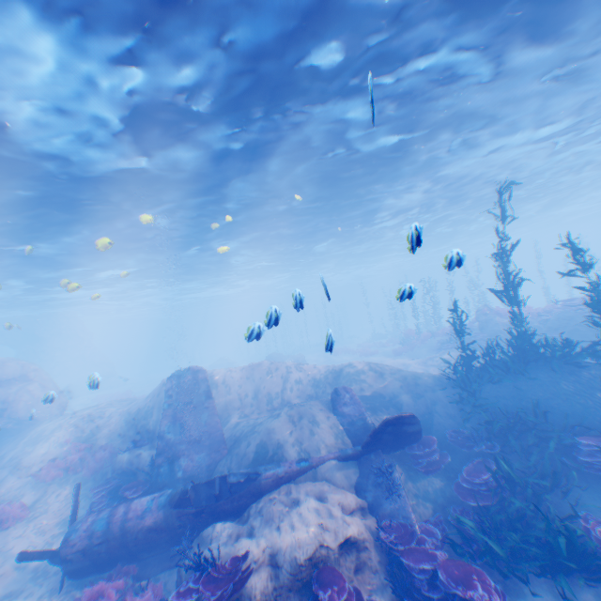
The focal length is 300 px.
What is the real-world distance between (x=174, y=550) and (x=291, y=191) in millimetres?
16752

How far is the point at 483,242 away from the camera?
57000 mm

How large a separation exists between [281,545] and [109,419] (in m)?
15.1

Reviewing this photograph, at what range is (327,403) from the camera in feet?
37.1

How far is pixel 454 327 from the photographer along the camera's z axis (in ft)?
39.2

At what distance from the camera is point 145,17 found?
272 inches

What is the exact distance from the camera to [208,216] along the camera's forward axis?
63.4 feet

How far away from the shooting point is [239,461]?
397 inches

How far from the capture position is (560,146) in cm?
1869

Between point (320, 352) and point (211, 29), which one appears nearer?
point (211, 29)

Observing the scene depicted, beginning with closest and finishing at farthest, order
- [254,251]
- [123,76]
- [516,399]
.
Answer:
[123,76] < [516,399] < [254,251]

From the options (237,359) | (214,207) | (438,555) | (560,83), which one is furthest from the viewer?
(237,359)

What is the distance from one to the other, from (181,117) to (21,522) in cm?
1595

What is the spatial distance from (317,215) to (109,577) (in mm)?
21560

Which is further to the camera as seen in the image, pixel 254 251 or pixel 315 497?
pixel 254 251

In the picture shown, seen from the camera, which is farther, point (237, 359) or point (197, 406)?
point (237, 359)

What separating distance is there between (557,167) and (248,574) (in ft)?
99.2

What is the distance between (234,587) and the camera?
5.72 meters

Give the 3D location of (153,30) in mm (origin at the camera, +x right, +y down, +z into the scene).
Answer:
(-3534, -6493, 7227)

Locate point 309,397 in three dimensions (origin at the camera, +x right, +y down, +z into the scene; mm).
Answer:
(413, 4500, 13914)

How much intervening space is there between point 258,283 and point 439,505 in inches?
1916

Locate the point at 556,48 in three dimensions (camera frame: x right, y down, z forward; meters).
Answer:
(8.75, -8.62, 10.27)

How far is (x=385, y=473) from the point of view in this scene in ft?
27.6
